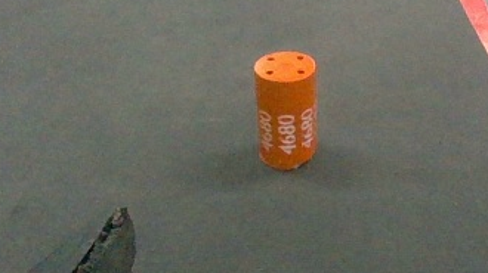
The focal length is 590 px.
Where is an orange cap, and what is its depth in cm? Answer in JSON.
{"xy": [286, 111], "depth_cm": 41.6}
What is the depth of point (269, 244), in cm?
38.0
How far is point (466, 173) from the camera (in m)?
0.445
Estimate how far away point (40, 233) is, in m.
0.386
